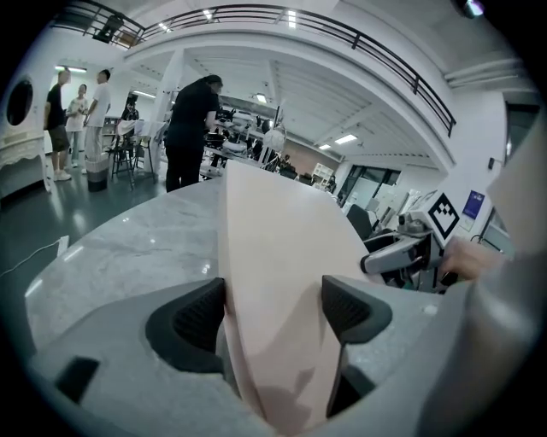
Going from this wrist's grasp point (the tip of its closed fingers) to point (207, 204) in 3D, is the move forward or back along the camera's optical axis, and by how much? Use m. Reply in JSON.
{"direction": "forward", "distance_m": 0.234}

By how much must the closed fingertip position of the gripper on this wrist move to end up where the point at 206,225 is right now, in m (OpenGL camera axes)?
(-0.153, 0.027, -0.155)

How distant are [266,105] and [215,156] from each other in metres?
1.397

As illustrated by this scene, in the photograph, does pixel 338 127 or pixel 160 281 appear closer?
pixel 160 281

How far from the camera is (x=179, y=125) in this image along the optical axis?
0.876 meters

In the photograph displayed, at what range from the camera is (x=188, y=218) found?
0.258 metres

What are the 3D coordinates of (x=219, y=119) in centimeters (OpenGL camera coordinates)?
(-75.7, 135.4, -151.3)

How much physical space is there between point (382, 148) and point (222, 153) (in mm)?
4140

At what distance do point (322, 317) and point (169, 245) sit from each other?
0.234 meters

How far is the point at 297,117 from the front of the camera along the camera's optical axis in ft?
12.388

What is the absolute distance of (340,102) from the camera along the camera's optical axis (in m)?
2.007

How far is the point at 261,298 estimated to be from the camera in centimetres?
7.6

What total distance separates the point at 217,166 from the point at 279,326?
2559 mm

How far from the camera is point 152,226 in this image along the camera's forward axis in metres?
0.192

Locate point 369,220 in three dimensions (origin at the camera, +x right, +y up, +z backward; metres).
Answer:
(1.065, -0.074, -1.220)

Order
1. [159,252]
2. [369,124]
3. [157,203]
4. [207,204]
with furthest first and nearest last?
[369,124]
[207,204]
[157,203]
[159,252]

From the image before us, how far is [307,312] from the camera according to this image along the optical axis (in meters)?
0.077

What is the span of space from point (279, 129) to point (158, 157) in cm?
244.8

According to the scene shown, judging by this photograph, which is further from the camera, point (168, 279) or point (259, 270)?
point (168, 279)

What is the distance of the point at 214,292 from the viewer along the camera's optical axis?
81 mm

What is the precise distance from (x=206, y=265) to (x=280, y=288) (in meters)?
0.151

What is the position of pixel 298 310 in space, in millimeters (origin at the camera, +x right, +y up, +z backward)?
(18, -68, -77)

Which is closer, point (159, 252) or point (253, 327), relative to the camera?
point (253, 327)

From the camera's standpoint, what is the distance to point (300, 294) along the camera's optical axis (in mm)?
83

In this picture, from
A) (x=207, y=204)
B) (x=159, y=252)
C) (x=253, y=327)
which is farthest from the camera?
(x=207, y=204)

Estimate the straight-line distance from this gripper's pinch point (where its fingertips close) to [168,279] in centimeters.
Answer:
15.2

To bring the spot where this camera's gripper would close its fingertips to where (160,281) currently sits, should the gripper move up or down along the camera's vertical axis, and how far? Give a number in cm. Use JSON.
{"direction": "down", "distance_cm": 3.5}
